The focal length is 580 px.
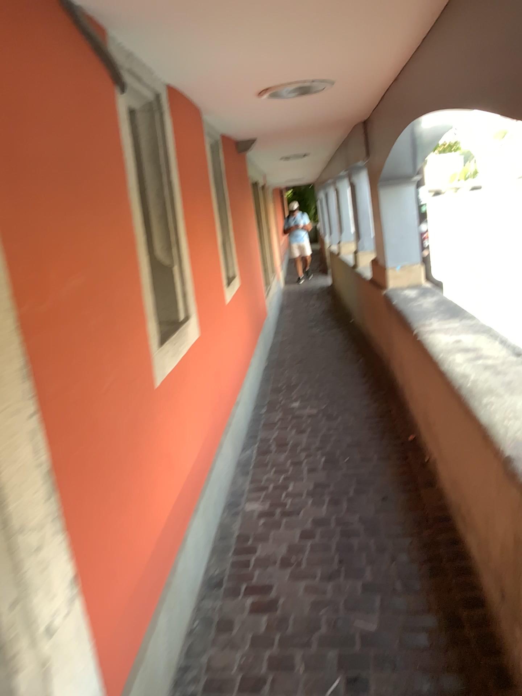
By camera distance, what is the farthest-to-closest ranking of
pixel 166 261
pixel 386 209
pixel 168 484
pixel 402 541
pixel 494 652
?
1. pixel 386 209
2. pixel 166 261
3. pixel 402 541
4. pixel 168 484
5. pixel 494 652

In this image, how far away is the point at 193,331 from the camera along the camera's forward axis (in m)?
2.80

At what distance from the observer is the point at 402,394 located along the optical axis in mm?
3850

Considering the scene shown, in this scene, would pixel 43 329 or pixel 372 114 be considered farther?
pixel 372 114

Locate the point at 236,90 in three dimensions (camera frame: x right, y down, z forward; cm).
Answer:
(-12, -123, 280)

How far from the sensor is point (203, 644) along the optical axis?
6.56ft

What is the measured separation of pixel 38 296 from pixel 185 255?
1.53 metres

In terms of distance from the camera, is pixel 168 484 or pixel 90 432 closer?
pixel 90 432

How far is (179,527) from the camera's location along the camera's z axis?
2201 mm

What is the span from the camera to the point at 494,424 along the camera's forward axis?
1.91 meters

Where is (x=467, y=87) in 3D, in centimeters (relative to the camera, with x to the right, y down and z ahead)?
(61, -77, 172)

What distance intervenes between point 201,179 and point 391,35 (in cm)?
143

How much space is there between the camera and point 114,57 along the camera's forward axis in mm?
1918

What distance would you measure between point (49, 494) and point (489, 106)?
144 cm

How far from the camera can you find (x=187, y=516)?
233cm

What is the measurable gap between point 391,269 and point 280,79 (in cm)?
258

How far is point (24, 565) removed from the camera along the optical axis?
113 centimetres

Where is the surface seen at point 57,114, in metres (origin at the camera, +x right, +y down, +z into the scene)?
(-0.51, -0.57, 1.44)

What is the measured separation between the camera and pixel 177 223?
2.75 m

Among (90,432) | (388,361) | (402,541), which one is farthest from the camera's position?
(388,361)

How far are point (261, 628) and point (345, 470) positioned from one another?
1277 millimetres

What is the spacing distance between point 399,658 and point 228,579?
0.77 metres
